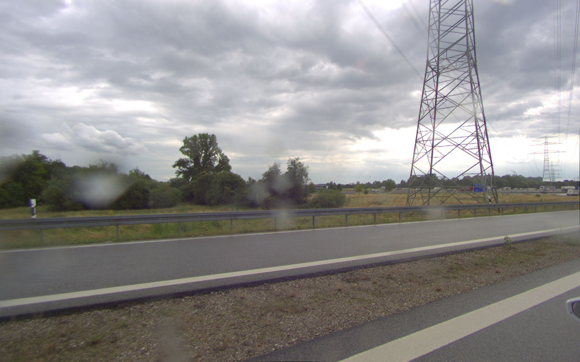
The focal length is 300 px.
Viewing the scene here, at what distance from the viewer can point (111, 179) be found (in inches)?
2392

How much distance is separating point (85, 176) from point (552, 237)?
75.0 metres

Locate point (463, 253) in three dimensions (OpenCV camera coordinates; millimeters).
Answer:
(4094, 1608, 7094)

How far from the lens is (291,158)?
61080 mm

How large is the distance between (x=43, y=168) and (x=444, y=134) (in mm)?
93520

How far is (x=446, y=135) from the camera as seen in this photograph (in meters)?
40.8

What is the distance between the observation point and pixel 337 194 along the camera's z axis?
2238 inches

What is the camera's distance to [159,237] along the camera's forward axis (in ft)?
31.5

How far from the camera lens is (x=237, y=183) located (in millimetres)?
70481

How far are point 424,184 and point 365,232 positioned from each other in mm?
35412

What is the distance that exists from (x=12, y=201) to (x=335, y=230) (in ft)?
282

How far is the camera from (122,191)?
58.7 meters

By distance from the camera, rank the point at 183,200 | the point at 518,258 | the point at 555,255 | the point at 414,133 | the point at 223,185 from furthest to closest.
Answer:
the point at 183,200 > the point at 223,185 > the point at 414,133 > the point at 555,255 > the point at 518,258

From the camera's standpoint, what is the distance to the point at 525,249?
292 inches

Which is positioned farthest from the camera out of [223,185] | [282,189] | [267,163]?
[223,185]

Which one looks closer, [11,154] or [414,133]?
[414,133]

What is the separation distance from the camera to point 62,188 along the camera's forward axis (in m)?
61.1

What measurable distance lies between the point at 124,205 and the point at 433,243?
62570mm

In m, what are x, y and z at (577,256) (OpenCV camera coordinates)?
(6.26, 1.55, 6.53)

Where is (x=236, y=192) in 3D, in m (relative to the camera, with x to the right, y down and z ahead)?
(-11.93, 1.79, 63.73)

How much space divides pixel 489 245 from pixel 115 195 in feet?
210

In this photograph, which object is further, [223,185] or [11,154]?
[11,154]

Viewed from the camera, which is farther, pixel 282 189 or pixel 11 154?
pixel 11 154
